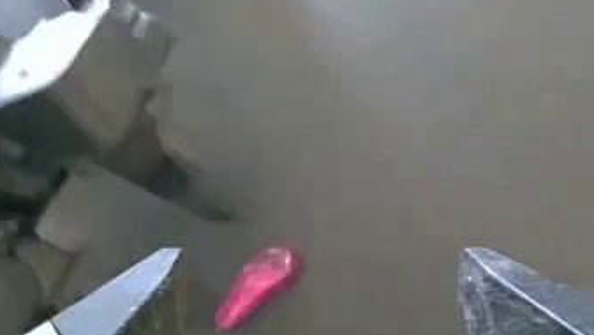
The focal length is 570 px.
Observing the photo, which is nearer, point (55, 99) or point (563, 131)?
point (55, 99)

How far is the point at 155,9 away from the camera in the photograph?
41.7 cm

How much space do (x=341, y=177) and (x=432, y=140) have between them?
2.41 inches

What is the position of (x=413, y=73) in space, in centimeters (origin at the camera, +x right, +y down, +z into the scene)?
(7.5, -6.1, 37.7)

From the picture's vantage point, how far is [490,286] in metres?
0.093

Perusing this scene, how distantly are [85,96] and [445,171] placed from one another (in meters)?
0.224

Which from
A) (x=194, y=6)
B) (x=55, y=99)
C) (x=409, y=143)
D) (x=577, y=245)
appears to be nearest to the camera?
(x=55, y=99)

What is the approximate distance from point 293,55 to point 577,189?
19.5cm

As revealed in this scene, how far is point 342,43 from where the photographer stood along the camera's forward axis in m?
0.391

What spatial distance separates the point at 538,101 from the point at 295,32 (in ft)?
0.538

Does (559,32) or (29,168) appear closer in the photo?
(29,168)

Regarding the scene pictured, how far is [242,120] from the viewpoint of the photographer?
0.374m

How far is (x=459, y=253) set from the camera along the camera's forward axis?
0.329m

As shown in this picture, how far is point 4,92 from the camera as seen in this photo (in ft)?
0.672

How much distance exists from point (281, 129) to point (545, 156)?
0.162m

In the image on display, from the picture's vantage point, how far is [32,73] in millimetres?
200

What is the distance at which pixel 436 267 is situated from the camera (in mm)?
326

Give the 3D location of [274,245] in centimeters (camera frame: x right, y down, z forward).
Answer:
(-1.4, 4.6, 33.9)

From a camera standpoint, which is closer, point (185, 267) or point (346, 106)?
point (185, 267)

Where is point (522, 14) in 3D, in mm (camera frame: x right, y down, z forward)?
(150, -101, 388)

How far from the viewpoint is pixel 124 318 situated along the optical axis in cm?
7.5

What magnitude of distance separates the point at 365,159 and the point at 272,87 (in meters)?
0.080

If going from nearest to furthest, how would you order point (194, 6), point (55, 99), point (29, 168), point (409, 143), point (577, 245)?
point (55, 99) < point (29, 168) < point (577, 245) < point (409, 143) < point (194, 6)
